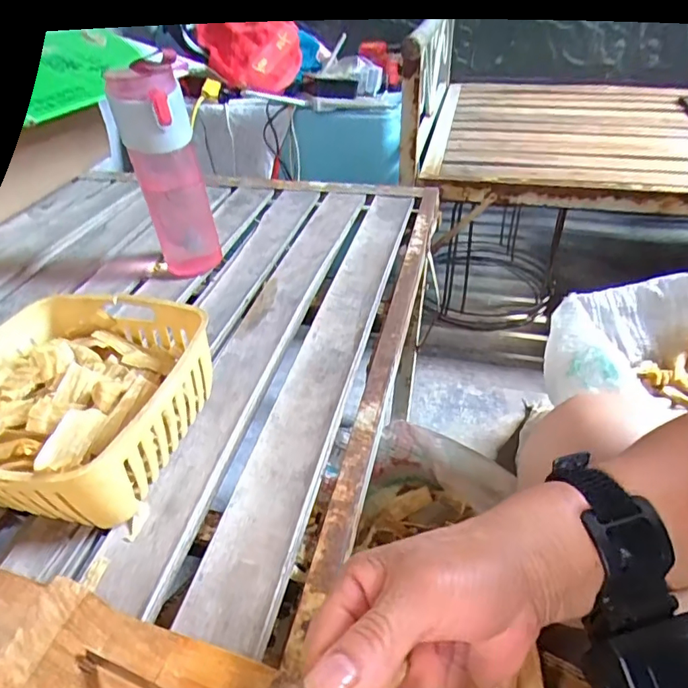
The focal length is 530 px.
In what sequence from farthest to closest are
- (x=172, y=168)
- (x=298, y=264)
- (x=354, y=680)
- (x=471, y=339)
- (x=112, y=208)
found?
(x=471, y=339), (x=112, y=208), (x=298, y=264), (x=172, y=168), (x=354, y=680)

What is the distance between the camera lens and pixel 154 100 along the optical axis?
1.641ft

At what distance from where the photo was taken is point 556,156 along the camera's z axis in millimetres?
1002

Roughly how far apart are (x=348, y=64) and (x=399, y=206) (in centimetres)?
66.3

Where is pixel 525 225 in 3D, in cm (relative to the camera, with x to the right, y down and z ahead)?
(54.9, -35.8, 159.1)

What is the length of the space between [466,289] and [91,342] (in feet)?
3.241

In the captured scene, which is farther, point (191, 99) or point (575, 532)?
point (191, 99)

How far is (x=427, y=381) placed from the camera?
3.476 feet

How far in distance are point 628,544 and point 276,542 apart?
0.220m

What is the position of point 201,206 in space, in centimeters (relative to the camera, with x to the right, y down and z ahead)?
(-16.3, -15.7, 60.2)

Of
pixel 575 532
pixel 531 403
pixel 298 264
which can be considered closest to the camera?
pixel 575 532

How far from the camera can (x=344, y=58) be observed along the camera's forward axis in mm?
1231

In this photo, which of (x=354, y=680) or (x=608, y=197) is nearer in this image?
(x=354, y=680)

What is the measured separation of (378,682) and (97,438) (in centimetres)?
26.3

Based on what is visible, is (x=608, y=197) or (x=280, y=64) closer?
(x=608, y=197)

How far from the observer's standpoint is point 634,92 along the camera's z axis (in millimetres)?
1401

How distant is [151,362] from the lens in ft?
1.425

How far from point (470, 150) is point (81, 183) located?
28.29 inches

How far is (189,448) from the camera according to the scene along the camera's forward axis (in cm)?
42.3

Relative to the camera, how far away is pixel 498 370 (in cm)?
108.0

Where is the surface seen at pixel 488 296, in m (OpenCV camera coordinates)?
(0.358, -0.116, 1.300)

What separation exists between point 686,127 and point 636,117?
10.6 centimetres

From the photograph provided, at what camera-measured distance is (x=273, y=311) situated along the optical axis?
56.2 cm
